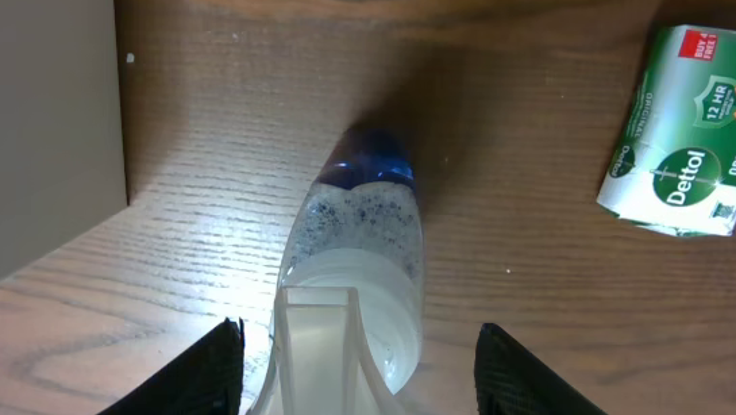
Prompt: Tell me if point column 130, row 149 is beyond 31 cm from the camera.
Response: No

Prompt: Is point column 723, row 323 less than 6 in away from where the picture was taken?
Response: No

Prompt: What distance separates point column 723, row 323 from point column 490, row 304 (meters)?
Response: Somewhere around 0.130 m.

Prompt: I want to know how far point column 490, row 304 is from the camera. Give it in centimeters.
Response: It's about 25.1 cm away.

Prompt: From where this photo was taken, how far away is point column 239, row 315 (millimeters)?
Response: I'd say 259 mm.

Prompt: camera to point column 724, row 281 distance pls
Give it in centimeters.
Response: Roughly 24.2 cm.

